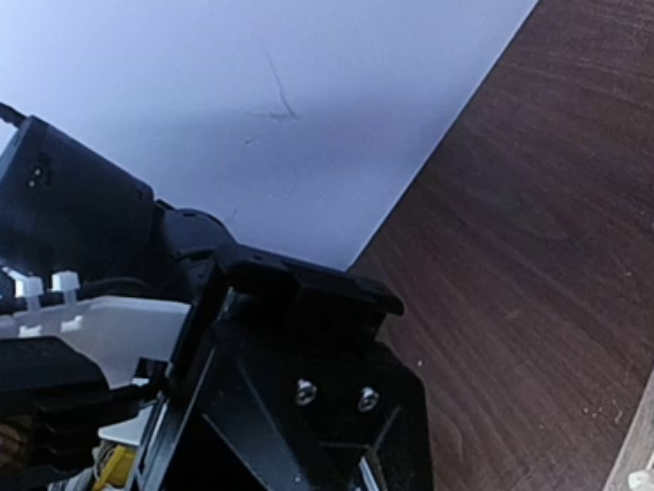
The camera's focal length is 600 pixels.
The spot at (352, 220) — depth, in inches? Format: JSON
Answer:
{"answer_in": 30.1}
The spot at (419, 312) — depth, in inches? Format: JSON
Answer:
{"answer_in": 22.8}
The spot at (653, 85) — depth, in inches? Format: JSON
Answer:
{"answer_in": 17.7}
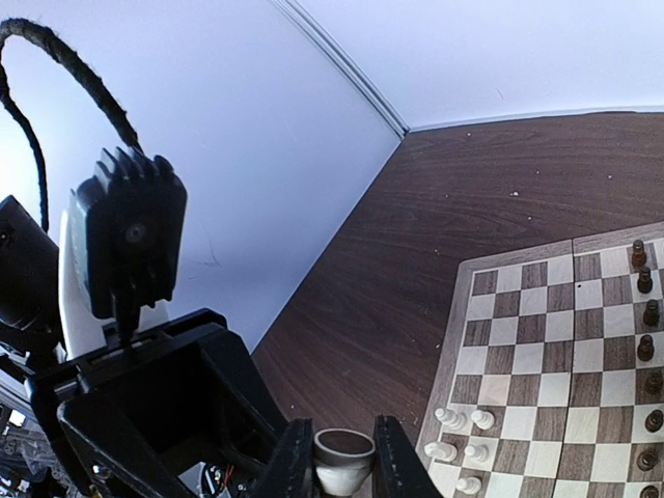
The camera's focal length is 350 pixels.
The spot at (330, 324) — depth, in inches? Format: JSON
Answer:
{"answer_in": 22.1}
The spot at (298, 276) — depth, in inches? Format: JSON
Answer:
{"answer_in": 29.9}
The spot at (304, 29) — depth, in inches? Format: JSON
Answer:
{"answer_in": 26.9}
